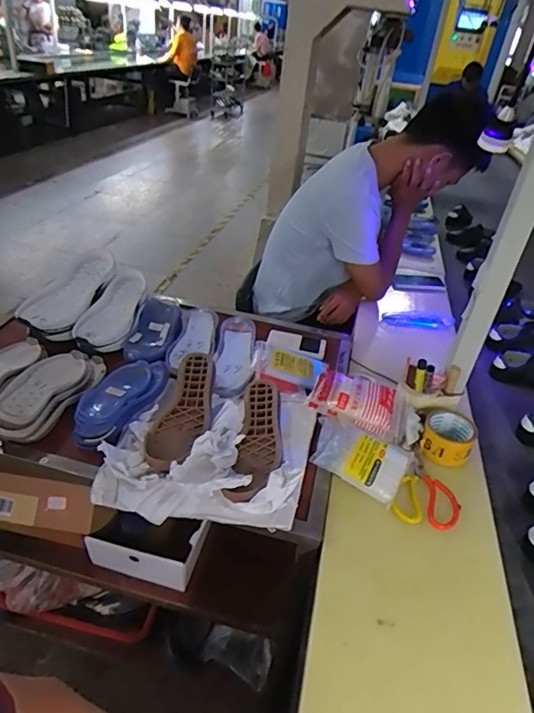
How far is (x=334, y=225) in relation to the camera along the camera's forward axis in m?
1.208

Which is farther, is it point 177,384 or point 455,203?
point 455,203

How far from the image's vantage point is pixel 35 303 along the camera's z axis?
0.931 m

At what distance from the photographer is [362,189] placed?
114.4 centimetres

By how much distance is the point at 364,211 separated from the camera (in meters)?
1.160

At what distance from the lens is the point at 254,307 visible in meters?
1.434

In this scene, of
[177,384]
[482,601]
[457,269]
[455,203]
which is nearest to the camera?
[482,601]

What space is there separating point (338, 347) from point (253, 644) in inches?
28.78

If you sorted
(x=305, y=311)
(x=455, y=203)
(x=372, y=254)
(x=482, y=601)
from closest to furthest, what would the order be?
1. (x=482, y=601)
2. (x=372, y=254)
3. (x=305, y=311)
4. (x=455, y=203)

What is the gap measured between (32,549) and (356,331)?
2.874 feet

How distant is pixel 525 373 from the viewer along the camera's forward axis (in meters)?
1.141

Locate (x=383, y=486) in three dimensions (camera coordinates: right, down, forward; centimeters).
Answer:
(19.1, 21.2, 76.7)

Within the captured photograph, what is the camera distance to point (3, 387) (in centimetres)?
78.3

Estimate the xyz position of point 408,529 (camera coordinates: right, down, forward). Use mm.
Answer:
(224, 275, 745)

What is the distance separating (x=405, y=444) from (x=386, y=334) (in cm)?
40.6

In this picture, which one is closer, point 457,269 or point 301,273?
point 301,273

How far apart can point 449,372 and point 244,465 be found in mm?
422

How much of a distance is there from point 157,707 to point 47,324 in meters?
0.907

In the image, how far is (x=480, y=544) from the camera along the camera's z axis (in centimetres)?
71.5

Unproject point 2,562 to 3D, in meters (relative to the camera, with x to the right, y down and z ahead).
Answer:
(-0.573, 0.447, 1.017)

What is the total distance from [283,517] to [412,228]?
137.5cm

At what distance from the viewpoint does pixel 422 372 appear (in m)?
0.886

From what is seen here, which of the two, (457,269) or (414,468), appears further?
(457,269)
